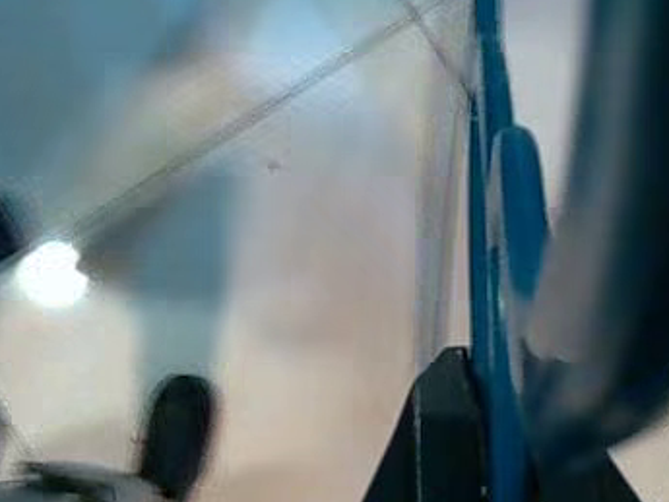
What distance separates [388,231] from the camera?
29.17 inches

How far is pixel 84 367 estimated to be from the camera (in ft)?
2.463

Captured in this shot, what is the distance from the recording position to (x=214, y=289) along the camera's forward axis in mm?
747

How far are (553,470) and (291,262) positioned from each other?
672 mm

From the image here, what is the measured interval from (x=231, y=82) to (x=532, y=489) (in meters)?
0.741

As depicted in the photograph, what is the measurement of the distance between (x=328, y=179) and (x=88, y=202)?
238 millimetres

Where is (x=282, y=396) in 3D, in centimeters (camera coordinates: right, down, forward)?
(-4.7, 13.6, 73.5)

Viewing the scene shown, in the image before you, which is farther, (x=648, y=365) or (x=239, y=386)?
(x=239, y=386)

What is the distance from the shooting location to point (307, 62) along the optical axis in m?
0.775

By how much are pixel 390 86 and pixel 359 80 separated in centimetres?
3.0

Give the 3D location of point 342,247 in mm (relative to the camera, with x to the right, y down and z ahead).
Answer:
(10, -4, 743)

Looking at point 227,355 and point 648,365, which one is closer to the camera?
point 648,365

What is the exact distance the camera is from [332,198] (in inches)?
29.41

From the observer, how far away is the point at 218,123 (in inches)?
30.70

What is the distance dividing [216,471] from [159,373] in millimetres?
106

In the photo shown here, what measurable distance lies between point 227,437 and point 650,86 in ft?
2.284

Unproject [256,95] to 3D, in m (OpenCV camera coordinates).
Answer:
(-0.073, -0.152, 0.777)

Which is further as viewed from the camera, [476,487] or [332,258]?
[332,258]

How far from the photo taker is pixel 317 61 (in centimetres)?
77.4

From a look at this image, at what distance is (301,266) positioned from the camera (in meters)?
0.743

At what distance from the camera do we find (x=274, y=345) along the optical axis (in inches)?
29.11
